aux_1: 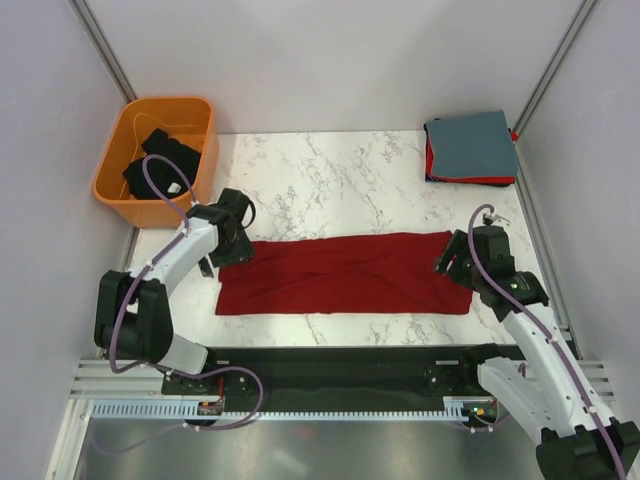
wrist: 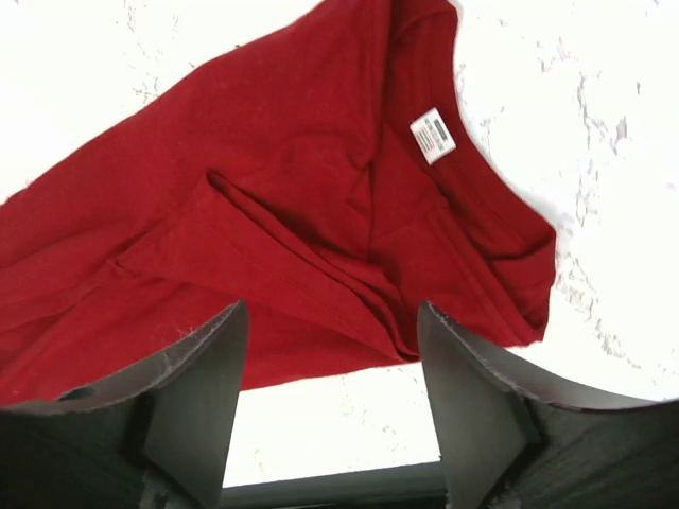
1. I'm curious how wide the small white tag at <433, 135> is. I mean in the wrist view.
1.8 cm
